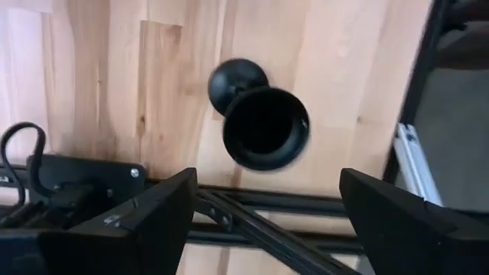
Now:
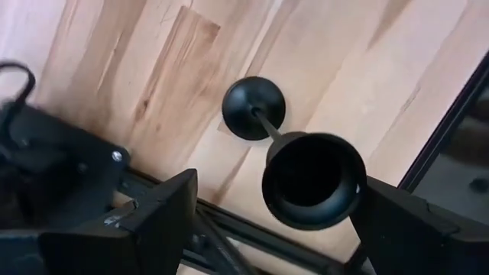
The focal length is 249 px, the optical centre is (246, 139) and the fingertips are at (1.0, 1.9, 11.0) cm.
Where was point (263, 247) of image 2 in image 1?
[293, 210]
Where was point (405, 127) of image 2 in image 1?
[388, 55]
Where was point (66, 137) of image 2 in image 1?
[87, 171]
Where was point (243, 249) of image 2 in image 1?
[274, 217]
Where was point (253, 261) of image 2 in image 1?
[287, 225]
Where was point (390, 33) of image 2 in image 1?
out of view
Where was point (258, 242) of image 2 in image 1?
[287, 207]
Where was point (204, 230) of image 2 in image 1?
[231, 211]
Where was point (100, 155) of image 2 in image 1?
[120, 176]
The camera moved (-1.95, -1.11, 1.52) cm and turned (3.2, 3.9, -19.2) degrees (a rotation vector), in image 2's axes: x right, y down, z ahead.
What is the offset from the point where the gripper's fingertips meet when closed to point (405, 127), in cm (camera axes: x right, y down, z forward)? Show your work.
Match in image 1: (388, 55)
Lens distortion: small
Without the rotation = (388, 55) rotated by (-3.2, -3.9, 19.2) degrees = (381, 119)
Shift in x = 381 - 405 = -24 px
Pixels from centre = 381 - 246 = 135 px
Depth = (focal length × move right - pixels from centre × move ahead) / shift = (249 × (-1.95) - 135 × 1.52) / (-24) = (-485.55 - 205.2) / (-24) = -690.75 / (-24) = 28.8 cm
Right of the camera ≈ 18.7 cm
Down from the camera ≈ -1.4 cm
From the fingertips = (right, down, depth) - fingertips = (18.7, -1.4, 28.8) - (1.0, 1.9, 11.0) = (17.7, -3.3, 17.8) cm
Would closing now pinch that exact spot? no
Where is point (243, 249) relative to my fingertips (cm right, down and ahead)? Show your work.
Match in image 1: (274, 217)
Lens distortion: small
Without the rotation = (274, 217) rotated by (-3.2, -3.9, 19.2) degrees = (228, 234)
Shift in x = 228 - 243 = -15 px
Pixels from centre = 228 - 246 = -18 px
Depth = (focal length × move right - pixels from centre × move ahead) / shift = (249 × (-1.95) - (-18) × 1.52) / (-15) = (-485.55 - (-27.36)) / (-15) = -458.19 / (-15) = 30.5 cm
Right of the camera = (x - centre x) × depth / focal length = (243 - 246) × 30.5 / 249 = -0.4 cm
Down from the camera = (y - centre y) × depth / focal length = (249 - 139) × 30.5 / 249 = 13.5 cm
From the fingertips = (right, down, depth) - fingertips = (-0.4, 13.5, 30.5) - (1.0, 1.9, 11.0) = (-1.4, 11.6, 19.5) cm
Would closing now pinch that exact spot? no
